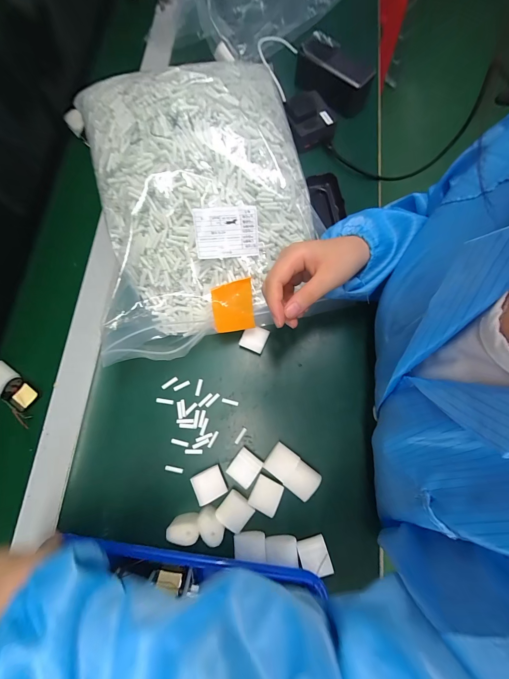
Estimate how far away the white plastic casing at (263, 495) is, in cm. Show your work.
Endpoints: (274, 480), (258, 512)
Actual size ≈ 4.3 cm
Apparent size = √((274 - 258)² + (512 - 480)²) = 36 px
Focal length ≈ 270 px
Depth = focal length · actual size / apparent size = 270 · 4.3 / 36 = 32.2 cm
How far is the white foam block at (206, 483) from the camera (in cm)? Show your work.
Endpoints: (203, 471), (215, 500)
Actual size ≈ 4.0 cm
Apparent size = √((215 - 203)² + (500 - 471)²) = 31 px
Depth = focal length · actual size / apparent size = 270 · 4.0 / 31 = 34.8 cm
